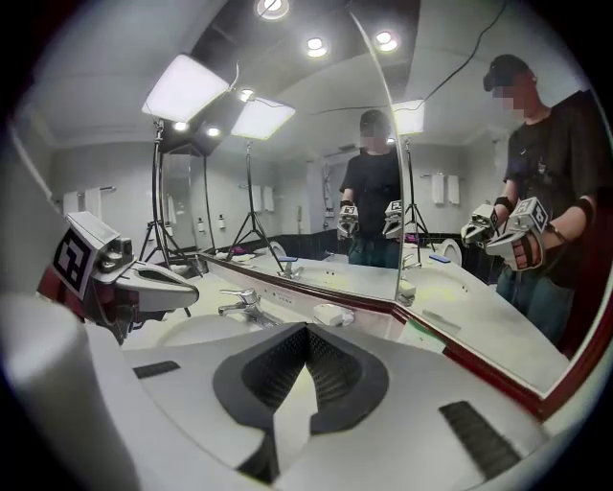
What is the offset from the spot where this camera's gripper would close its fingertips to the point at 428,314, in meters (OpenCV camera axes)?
(0.252, 0.081, 0.125)

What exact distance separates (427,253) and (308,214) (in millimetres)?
1583

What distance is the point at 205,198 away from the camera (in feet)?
4.450

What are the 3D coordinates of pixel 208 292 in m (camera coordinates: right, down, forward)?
(-0.557, 0.242, 0.677)

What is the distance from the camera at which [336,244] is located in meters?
2.891

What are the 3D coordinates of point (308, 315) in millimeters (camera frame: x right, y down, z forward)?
(-2, 226, 466)

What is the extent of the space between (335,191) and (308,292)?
2357mm

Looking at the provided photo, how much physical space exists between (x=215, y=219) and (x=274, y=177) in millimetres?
1142

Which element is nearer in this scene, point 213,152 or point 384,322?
point 384,322

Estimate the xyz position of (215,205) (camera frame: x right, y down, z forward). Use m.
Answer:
(-1.094, -0.500, 1.452)

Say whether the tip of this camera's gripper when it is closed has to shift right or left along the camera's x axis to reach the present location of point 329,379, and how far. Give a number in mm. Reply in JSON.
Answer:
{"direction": "right", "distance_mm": 21}

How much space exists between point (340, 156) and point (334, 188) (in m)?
0.548

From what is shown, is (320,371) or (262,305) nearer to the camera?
(320,371)

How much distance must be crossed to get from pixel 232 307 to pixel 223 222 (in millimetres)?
1426

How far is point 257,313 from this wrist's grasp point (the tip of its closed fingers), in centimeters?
45.9

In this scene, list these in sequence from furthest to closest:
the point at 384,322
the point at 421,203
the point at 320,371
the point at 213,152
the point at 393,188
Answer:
the point at 421,203 → the point at 213,152 → the point at 393,188 → the point at 384,322 → the point at 320,371

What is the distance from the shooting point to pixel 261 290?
59.5 centimetres

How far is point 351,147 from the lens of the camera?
1931 millimetres

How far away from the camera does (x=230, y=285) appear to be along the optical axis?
0.769 m

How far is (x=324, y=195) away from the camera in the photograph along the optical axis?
93.79 inches

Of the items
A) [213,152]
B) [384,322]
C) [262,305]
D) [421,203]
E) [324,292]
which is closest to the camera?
[384,322]

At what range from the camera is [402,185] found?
0.254 m

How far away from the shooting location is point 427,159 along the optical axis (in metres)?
1.378

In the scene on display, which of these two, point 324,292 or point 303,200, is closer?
point 324,292

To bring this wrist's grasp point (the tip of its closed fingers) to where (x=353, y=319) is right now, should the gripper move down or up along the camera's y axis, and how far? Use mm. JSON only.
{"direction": "down", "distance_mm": 127}

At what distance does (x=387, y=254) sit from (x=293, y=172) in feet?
6.092

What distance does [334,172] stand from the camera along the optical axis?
2.335 meters
